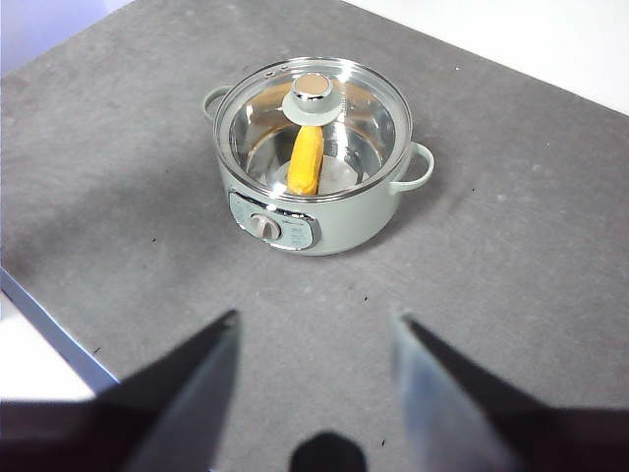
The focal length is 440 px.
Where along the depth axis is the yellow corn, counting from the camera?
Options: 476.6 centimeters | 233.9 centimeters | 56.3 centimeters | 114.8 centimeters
56.3 centimeters
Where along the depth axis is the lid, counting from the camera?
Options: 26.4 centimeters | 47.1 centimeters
47.1 centimeters
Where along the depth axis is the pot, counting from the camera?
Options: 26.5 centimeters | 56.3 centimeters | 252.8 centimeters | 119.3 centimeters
56.3 centimeters
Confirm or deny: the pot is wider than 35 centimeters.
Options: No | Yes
No
